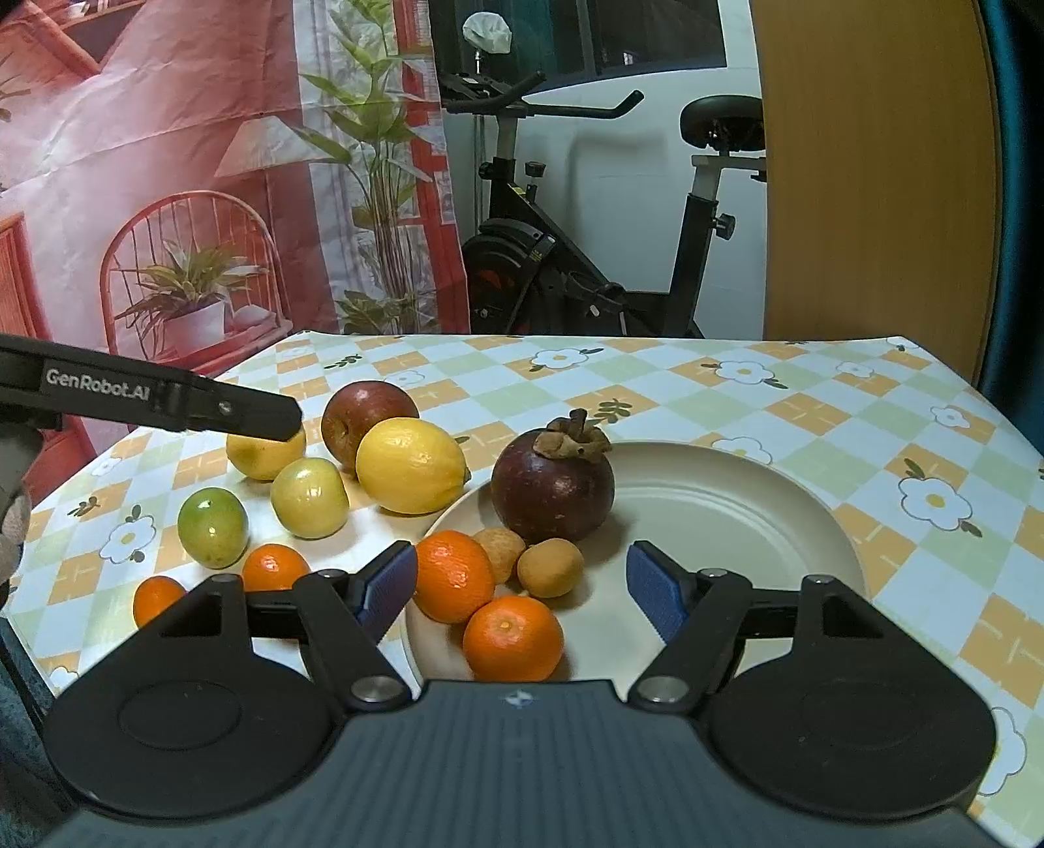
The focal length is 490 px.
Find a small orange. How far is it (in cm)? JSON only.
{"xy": [513, 640], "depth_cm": 15.9}
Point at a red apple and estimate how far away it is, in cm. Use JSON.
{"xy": [360, 404], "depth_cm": 29.9}
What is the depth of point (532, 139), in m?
1.364
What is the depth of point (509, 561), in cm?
21.1
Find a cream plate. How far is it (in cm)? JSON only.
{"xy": [712, 507], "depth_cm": 24.2}
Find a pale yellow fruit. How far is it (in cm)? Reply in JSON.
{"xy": [411, 466], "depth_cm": 25.6}
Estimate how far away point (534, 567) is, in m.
0.200
